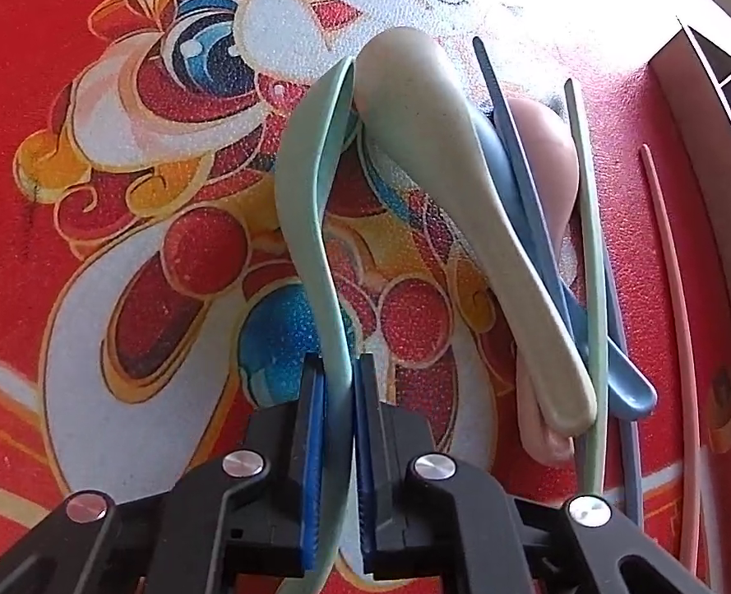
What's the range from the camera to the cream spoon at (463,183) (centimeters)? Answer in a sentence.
The picture puts the cream spoon at (463,183) at a depth of 13.8cm.
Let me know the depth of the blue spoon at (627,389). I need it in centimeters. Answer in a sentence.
The blue spoon at (627,389) has a depth from the camera of 14.5cm.
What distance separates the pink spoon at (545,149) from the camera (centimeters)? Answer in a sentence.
The estimated depth of the pink spoon at (545,149) from the camera is 17.3cm.
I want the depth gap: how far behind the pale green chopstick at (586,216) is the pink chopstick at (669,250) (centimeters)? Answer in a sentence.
From the viewpoint, the pink chopstick at (669,250) is farther than the pale green chopstick at (586,216) by approximately 3.4cm.
